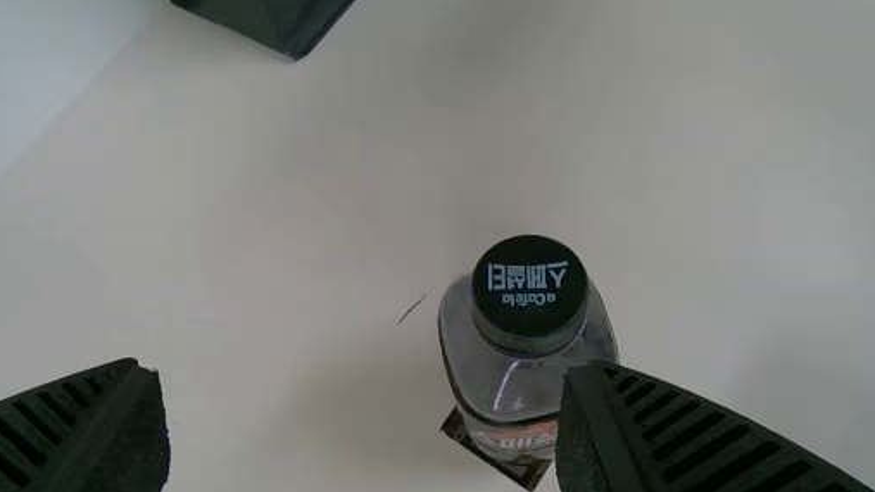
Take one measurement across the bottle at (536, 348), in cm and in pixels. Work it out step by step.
Real size: about 6.4 cm
Endpoints: (448, 378), (610, 324)
Size in the image = sqrt((610 - 448)^2 + (378 - 324)^2) = 171 px
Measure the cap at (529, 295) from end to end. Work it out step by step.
Real size: about 4.0 cm
Endpoints: (529, 235), (529, 354)
Size in the image = 354 - 235 = 119 px
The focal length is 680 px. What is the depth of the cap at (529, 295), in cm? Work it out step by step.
Depth = focal length * real size / size in the image = 680 * 4.0 / 119 = 22.9 cm
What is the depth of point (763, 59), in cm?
44.0
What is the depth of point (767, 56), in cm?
44.0
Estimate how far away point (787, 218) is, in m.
0.397
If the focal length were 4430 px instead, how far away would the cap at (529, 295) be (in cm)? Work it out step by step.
Depth = focal length * real size / size in the image = 4430 * 4.0 / 119 = 148.9 cm
